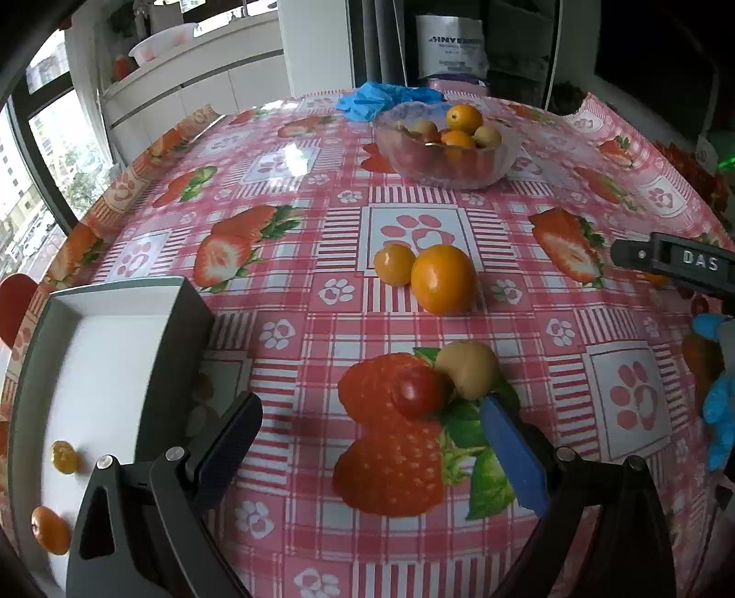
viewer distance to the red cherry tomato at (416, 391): 10.3cm.
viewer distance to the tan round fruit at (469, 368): 10.5cm.
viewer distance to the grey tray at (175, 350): 11.2cm.
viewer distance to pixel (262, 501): 9.7cm.
